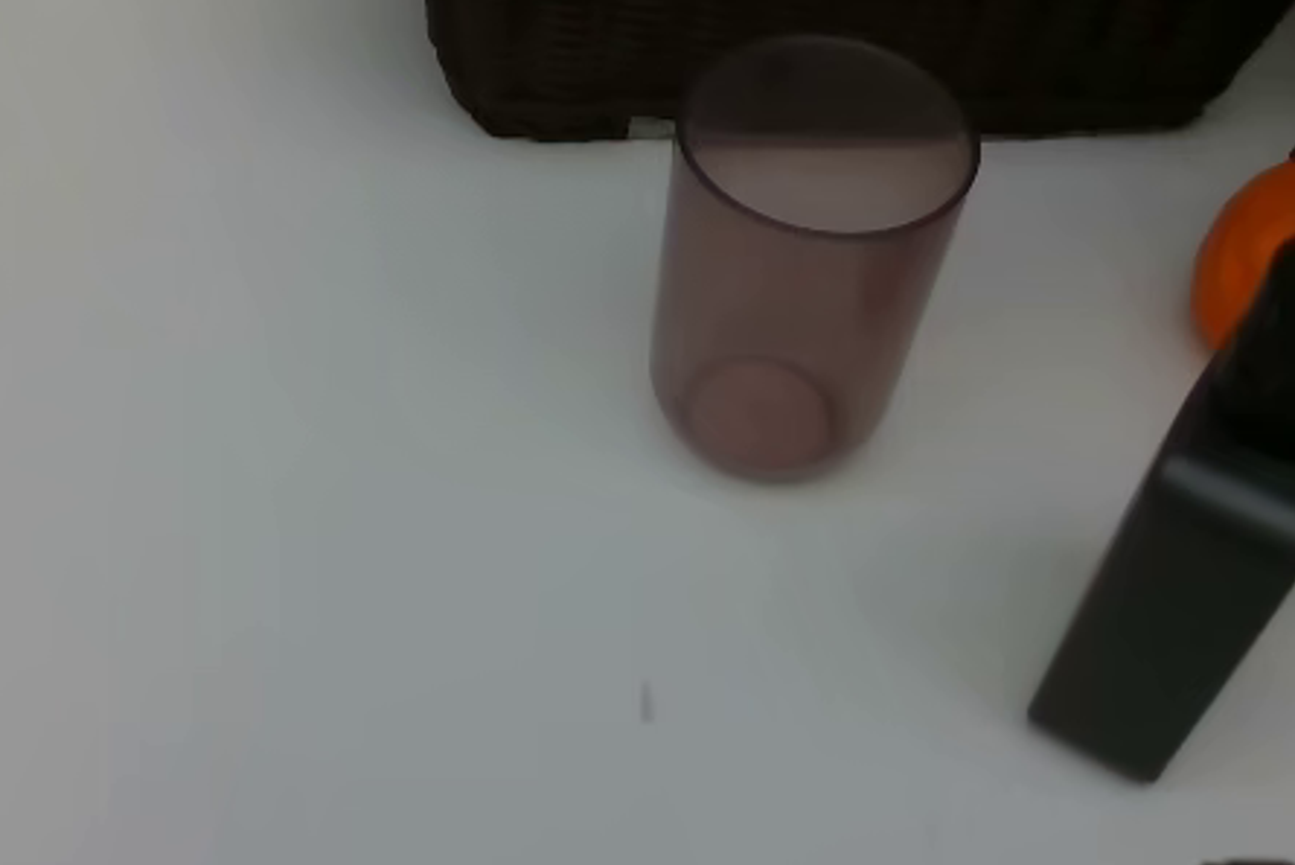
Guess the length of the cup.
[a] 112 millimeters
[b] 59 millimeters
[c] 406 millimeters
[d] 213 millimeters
[a] 112 millimeters
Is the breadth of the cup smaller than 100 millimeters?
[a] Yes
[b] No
[a] Yes
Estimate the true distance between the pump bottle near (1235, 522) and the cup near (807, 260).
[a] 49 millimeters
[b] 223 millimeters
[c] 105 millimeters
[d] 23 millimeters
[c] 105 millimeters
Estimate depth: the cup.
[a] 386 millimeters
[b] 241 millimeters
[a] 386 millimeters
